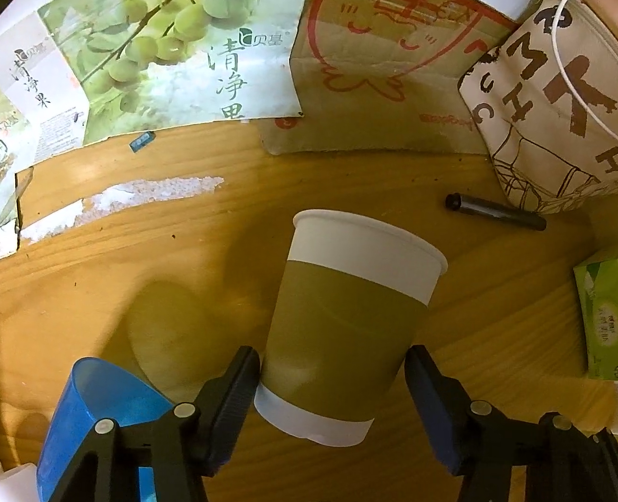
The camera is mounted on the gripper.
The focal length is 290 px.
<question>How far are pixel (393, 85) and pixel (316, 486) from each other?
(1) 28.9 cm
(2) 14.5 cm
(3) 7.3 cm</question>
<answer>(1) 28.9 cm</answer>
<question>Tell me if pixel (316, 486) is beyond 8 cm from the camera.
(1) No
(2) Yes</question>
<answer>(2) Yes</answer>
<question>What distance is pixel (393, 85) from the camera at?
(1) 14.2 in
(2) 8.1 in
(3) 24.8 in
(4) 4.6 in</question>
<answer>(2) 8.1 in</answer>
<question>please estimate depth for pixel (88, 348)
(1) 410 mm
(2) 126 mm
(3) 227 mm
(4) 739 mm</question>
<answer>(2) 126 mm</answer>
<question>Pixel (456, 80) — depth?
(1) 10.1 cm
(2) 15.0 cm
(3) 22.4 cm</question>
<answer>(3) 22.4 cm</answer>
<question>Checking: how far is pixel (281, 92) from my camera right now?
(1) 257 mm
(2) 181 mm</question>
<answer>(2) 181 mm</answer>
